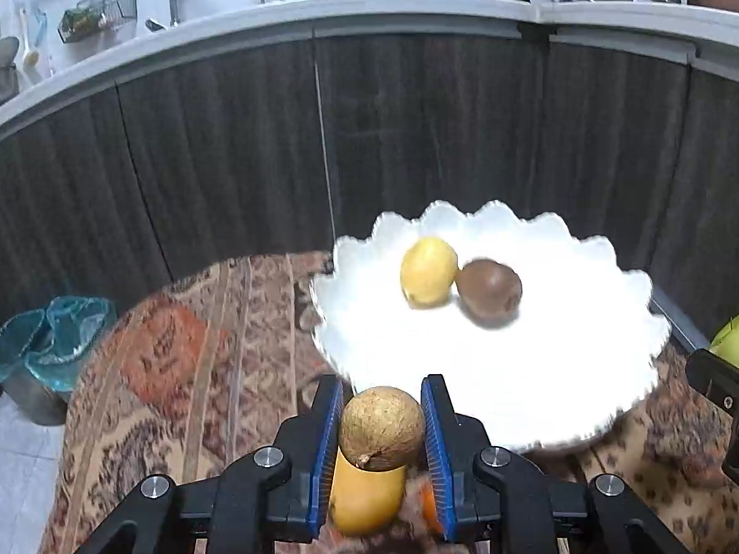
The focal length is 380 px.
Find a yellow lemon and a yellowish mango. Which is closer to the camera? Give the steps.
Yellow lemon: pixel (427, 271), depth ≈ 33.4 cm
Yellowish mango: pixel (365, 497), depth ≈ 19.0 cm
Compare the depths: 19.0 < 33.4
Closer to the camera: yellowish mango
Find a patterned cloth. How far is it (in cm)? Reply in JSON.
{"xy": [169, 364], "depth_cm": 31.0}
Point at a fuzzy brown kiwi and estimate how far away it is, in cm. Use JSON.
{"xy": [488, 290], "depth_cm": 31.0}
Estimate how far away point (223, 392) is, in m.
0.288
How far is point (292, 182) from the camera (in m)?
0.717
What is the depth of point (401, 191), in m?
0.760
